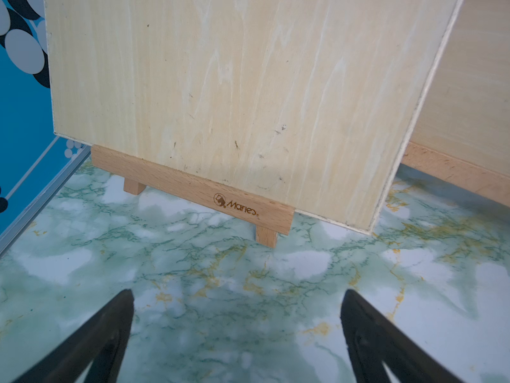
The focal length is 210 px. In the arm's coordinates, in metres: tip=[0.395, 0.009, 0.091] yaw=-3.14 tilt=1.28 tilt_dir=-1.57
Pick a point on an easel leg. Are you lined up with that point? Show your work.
Easel leg: at (268, 237)
Spot straight below the gripper: (233, 344)
Offset right in the image ≈ 0.033 m
Offset up in the image ≈ 0.072 m
Image right, in the arm's axes = (cos(yaw), sin(yaw)) = (cos(-3.14), sin(-3.14)) = (-1.000, -0.002)
Image up, in the arm's axes = (-sin(yaw), cos(yaw)) = (0.002, -1.000)
Move = offset right * image right + offset up * image up = 0.033 * (-1.000, -0.002) + 0.072 * (0.002, -1.000) = (-0.033, -0.072) m
Target = tip + move = (0.395, 0.009) + (-0.033, -0.072) = (0.362, -0.063) m
Length of the move = sqrt((-0.033)^2 + (-0.072)^2) = 0.079 m
Lined up (within 0.02 m)? 0.079 >= 0.02, so no
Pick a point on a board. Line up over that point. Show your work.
Board: at (270, 97)
Spot straight below the gripper: (233, 344)
Offset right in the image ≈ 0.027 m
Offset up in the image ≈ 0.110 m
Image right, in the arm's axes = (cos(yaw), sin(yaw)) = (cos(-3.14), sin(-3.14)) = (-1.000, -0.002)
Image up, in the arm's axes = (-sin(yaw), cos(yaw)) = (0.002, -1.000)
Move = offset right * image right + offset up * image up = 0.027 * (-1.000, -0.002) + 0.110 * (0.002, -1.000) = (-0.027, -0.110) m
Target = tip + move = (0.395, 0.009) + (-0.027, -0.110) = (0.368, -0.101) m
Length of the move = sqrt((-0.027)^2 + (-0.110)^2) = 0.113 m
Lined up to begin with (within 0.02 m)? 0.113 >= 0.02, so no
